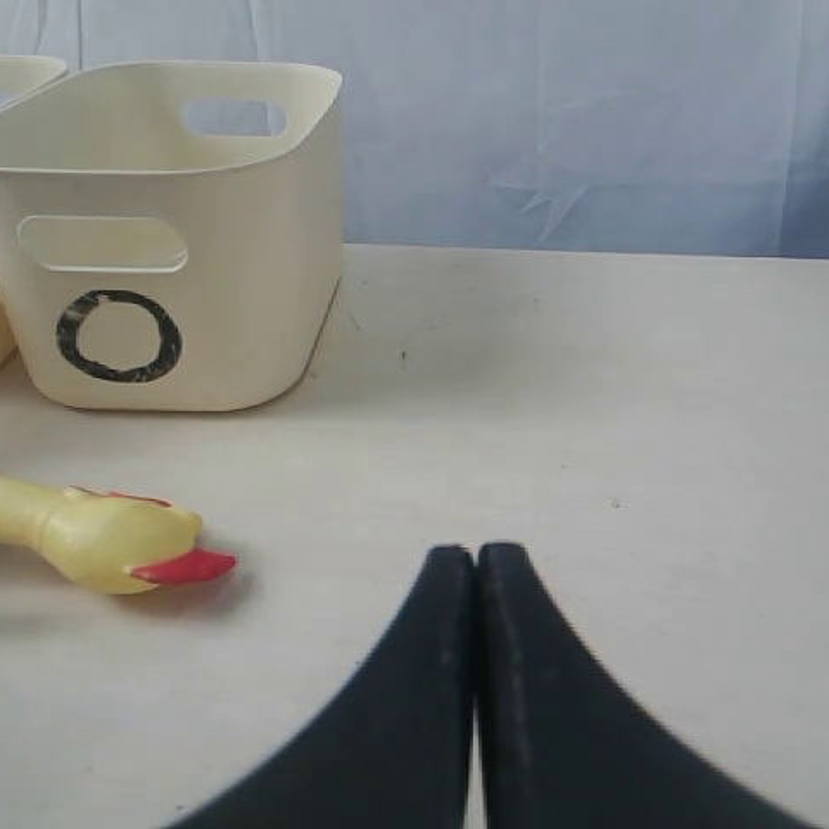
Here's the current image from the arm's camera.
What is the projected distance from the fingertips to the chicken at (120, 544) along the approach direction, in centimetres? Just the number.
20.2
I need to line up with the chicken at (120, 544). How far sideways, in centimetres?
left 14.1
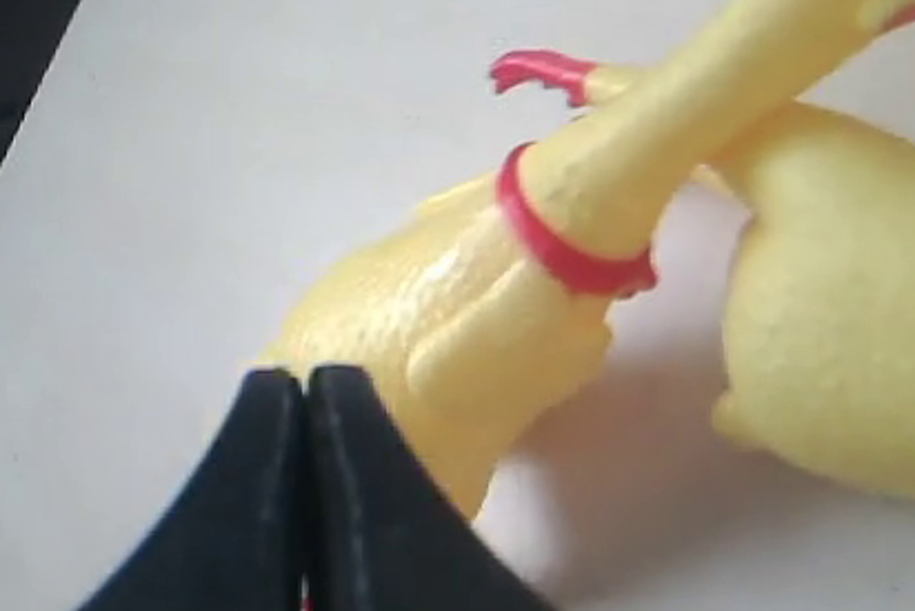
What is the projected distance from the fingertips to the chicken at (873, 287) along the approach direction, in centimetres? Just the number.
10.3
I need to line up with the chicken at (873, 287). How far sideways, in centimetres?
right 12.0
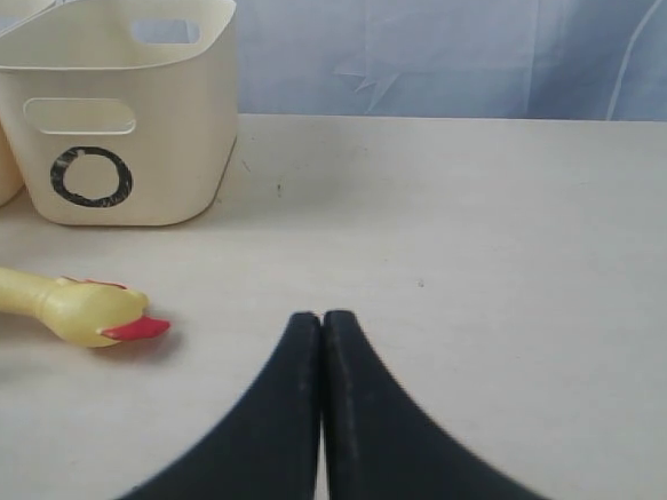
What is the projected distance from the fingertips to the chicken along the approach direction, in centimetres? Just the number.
20.3
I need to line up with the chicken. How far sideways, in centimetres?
left 13.9
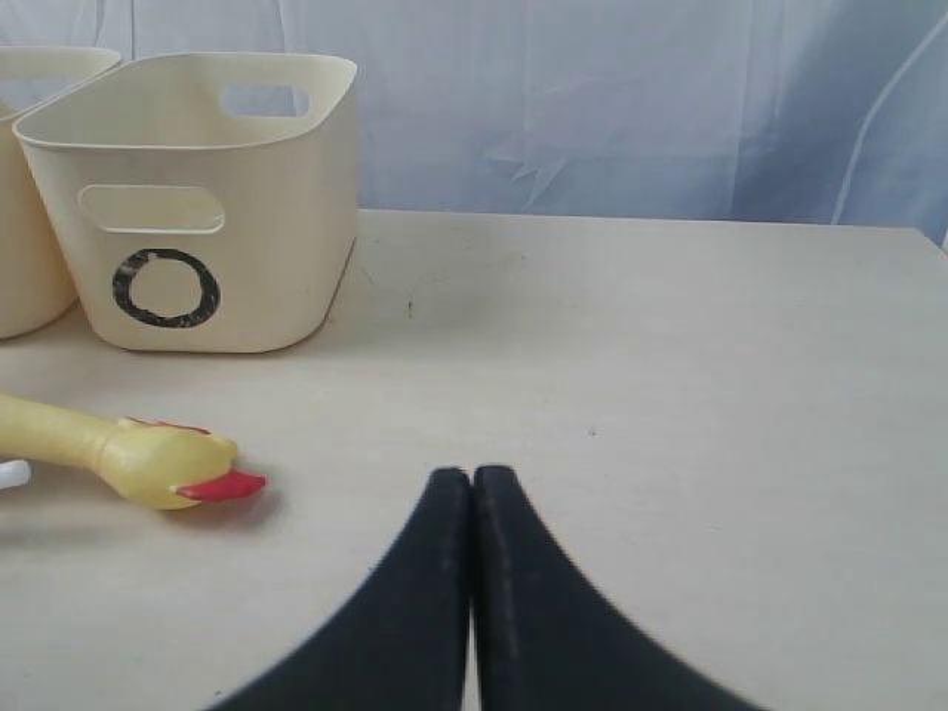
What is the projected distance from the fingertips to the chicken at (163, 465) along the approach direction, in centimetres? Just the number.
20.3
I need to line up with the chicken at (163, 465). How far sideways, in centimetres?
left 14.3
